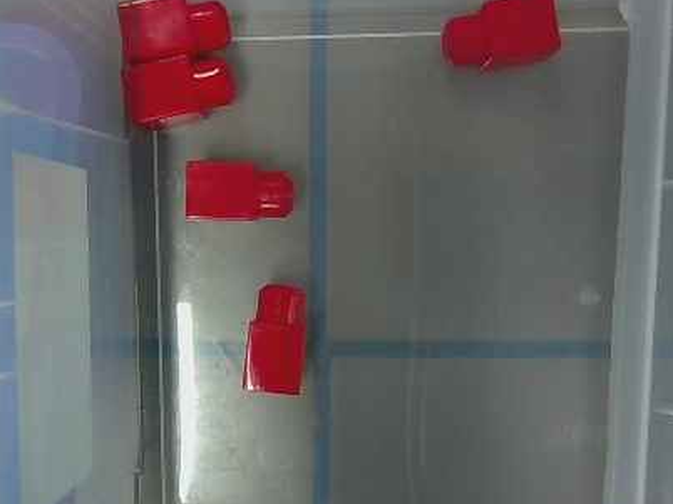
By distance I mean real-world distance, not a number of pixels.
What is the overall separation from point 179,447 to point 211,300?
88 mm

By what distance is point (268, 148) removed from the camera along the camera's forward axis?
1.460 feet

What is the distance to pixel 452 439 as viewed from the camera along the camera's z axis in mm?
451

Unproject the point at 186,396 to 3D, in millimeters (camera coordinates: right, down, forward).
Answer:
(-87, 84, 446)

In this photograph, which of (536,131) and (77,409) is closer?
(77,409)

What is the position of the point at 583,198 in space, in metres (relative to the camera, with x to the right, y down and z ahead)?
(0.140, -0.030, 0.452)

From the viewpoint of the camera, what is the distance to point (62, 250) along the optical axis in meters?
0.347

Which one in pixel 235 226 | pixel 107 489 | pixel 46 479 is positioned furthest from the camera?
pixel 235 226

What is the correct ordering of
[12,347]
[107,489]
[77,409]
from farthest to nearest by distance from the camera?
[107,489], [77,409], [12,347]

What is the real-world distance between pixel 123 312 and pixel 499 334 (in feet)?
0.702

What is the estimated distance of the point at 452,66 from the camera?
447 millimetres

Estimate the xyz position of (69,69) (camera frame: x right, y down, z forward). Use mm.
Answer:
(-127, -87, 362)

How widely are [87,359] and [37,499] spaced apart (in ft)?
0.251

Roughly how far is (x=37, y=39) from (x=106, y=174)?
0.306 feet

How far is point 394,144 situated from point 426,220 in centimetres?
4.7

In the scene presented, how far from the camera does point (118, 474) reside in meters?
0.416

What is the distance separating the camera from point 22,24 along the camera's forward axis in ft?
1.028

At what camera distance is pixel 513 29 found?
0.415m

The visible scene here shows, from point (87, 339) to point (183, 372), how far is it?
0.273ft

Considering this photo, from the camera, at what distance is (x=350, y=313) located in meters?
0.448

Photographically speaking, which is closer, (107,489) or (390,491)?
(107,489)

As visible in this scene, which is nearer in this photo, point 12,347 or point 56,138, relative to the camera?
point 12,347

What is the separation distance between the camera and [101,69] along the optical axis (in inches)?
15.88
